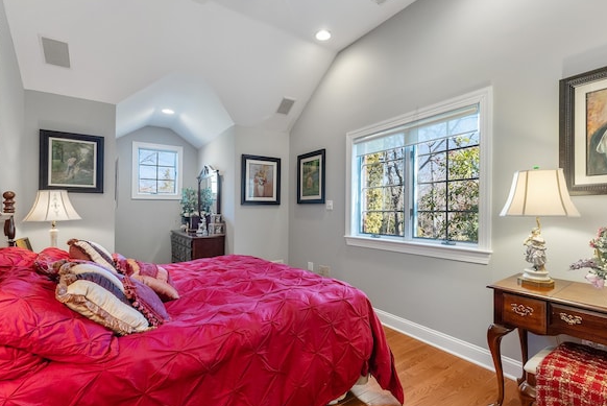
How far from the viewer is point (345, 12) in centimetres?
296

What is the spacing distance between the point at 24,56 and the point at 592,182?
4.51m

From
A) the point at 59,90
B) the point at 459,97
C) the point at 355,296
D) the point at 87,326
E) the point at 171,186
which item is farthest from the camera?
the point at 171,186

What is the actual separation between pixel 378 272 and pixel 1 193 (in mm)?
3318

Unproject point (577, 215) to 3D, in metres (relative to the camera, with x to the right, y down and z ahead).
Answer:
(1.52, 0.07, 1.62)

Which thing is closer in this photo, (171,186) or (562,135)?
(562,135)

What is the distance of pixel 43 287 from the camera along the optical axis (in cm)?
116

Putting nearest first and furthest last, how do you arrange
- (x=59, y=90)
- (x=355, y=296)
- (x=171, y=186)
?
(x=355, y=296)
(x=59, y=90)
(x=171, y=186)

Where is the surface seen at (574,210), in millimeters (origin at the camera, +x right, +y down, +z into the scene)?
(1506, 42, 1626)

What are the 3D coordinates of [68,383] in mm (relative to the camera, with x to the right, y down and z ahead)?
(-795, 611, 968)

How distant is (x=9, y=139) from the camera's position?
7.87ft

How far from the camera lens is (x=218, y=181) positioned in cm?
448

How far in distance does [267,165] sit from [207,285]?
2.56 meters

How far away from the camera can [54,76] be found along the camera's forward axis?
9.49ft

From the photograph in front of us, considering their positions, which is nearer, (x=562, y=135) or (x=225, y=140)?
(x=562, y=135)

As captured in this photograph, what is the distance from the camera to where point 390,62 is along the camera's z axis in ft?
9.97

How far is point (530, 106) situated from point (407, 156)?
1.07m

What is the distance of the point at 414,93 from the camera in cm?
280

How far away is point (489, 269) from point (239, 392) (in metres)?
1.98

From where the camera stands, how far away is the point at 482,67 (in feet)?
7.63

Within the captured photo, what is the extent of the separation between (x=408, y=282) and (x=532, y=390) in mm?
1369

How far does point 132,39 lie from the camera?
2.83 m
